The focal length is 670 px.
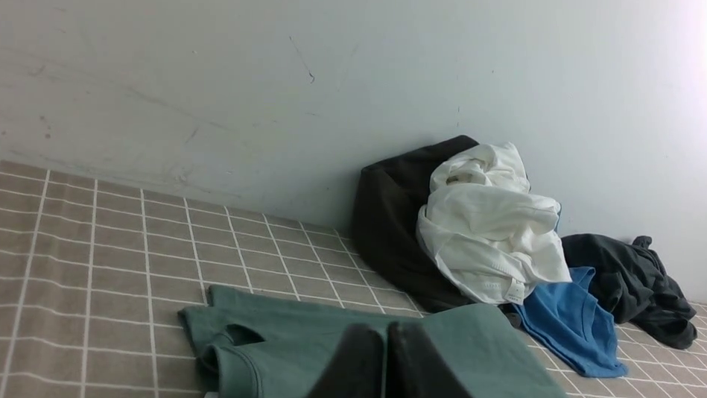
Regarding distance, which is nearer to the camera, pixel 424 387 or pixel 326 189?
pixel 424 387

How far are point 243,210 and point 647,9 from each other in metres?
0.598

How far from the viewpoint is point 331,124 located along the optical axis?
841mm

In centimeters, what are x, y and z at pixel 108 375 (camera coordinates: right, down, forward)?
(-17.5, 12.6, 48.8)

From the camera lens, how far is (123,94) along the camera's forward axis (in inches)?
29.72

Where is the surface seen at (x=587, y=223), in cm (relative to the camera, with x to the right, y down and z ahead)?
(36.3, 3.8, 103.5)

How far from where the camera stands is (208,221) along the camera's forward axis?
2.574 ft

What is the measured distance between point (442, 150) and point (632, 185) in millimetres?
345

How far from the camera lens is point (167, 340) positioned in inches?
21.65

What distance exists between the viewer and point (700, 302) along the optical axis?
1203 mm

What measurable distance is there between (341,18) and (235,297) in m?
0.350

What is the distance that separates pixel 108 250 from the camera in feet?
2.114

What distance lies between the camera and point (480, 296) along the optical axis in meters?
0.750

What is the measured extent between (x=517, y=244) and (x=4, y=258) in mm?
526

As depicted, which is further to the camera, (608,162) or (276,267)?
(608,162)

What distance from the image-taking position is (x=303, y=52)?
2.597 ft

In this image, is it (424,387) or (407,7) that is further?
(407,7)

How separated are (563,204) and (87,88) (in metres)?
0.672

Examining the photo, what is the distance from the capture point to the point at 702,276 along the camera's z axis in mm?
1168

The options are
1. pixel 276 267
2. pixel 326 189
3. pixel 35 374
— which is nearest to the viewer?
pixel 35 374

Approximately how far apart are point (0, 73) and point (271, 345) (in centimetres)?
42.4

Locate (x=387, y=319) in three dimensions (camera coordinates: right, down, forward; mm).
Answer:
(36, 128, 709)

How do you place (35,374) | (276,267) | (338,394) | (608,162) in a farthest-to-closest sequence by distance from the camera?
(608,162), (276,267), (35,374), (338,394)
